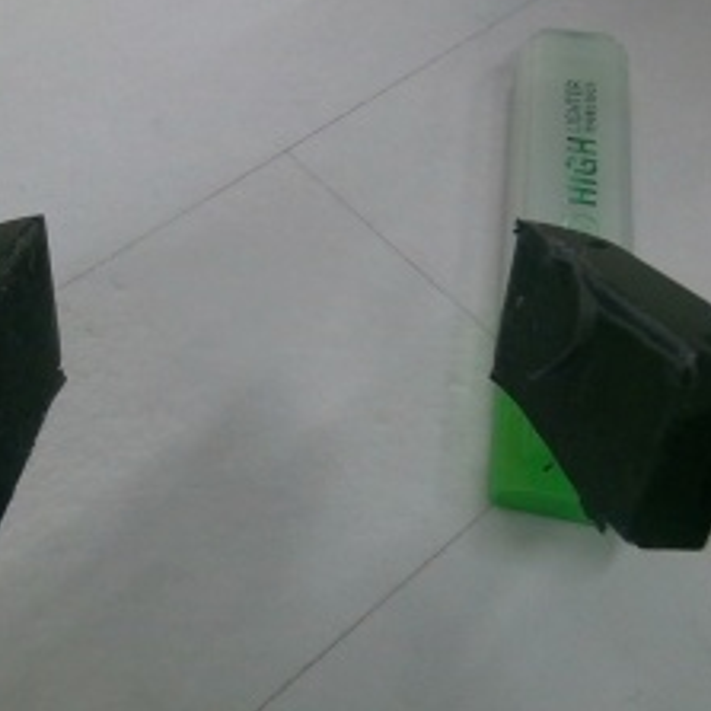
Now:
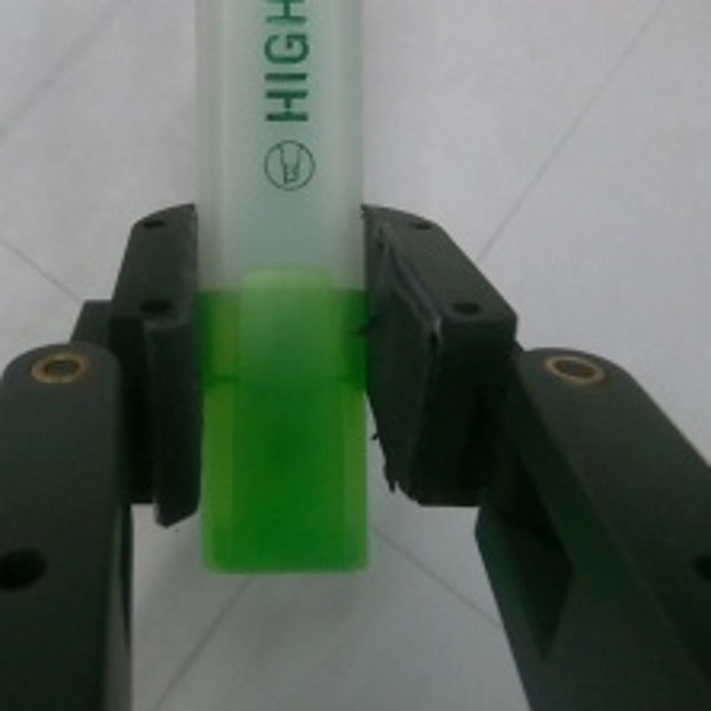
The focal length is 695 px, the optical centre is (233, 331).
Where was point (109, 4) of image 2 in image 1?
[437, 52]
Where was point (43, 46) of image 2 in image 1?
[380, 70]
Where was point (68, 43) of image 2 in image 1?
[400, 70]
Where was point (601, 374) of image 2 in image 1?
on the gripper
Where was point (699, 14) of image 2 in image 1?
out of view
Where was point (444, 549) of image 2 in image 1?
out of view
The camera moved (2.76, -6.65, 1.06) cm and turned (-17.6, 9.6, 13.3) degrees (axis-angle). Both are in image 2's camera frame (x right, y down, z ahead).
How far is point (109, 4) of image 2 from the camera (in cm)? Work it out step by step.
In image 1: (437, 52)
Lens distortion: small
Without the rotation = (437, 52) rotated by (17.6, -9.6, -13.3) degrees = (236, -262)
Disparity in y = -262 − 4 = -266 px
Pixels from centre = -262 − 331 = -593 px
Depth = (focal length × move down − pixels from centre × move ahead) ÷ disparity = (695 × (-6.65) − (-593) × 1.06) ÷ (-266) = (-4621.75 − (-628.58)) ÷ (-266) = -3993.17 ÷ (-266) = 15.0 cm
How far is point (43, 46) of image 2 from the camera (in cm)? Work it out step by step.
In image 1: (380, 70)
Lens distortion: small
Without the rotation = (380, 70) rotated by (17.6, -9.6, -13.3) degrees = (176, -227)
Disparity in y = -227 − 46 = -273 px
Pixels from centre = -227 − 331 = -558 px
Depth = (focal length × move down − pixels from centre × move ahead) ÷ disparity = (695 × (-6.65) − (-558) × 1.06) ÷ (-273) = (-4621.75 − (-591.48)) ÷ (-273) = -4030.27 ÷ (-273) = 14.8 cm
